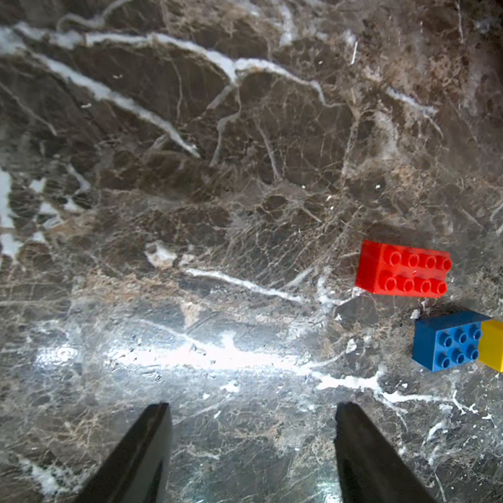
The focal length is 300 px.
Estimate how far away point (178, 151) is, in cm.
16.1
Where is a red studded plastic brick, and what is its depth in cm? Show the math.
Pixel: (401, 271)
Opposite edges: (400, 295), (407, 247)
Apparent size = sqrt((407 - 400)^2 + (295 - 247)^2) = 49 px
Actual size ≈ 3.1 cm
Depth = focal length * actual size / apparent size = 300 * 3.1 / 49 = 19.0 cm
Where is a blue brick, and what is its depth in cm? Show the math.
Pixel: (437, 350)
Opposite edges: (413, 348), (480, 335)
Apparent size = sqrt((480 - 413)^2 + (348 - 335)^2) = 68 px
Actual size ≈ 5.4 cm
Depth = focal length * actual size / apparent size = 300 * 5.4 / 68 = 23.8 cm
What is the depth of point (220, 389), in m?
0.192
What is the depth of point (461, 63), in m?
0.219
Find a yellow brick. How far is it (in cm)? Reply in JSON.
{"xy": [500, 342], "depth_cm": 22.9}
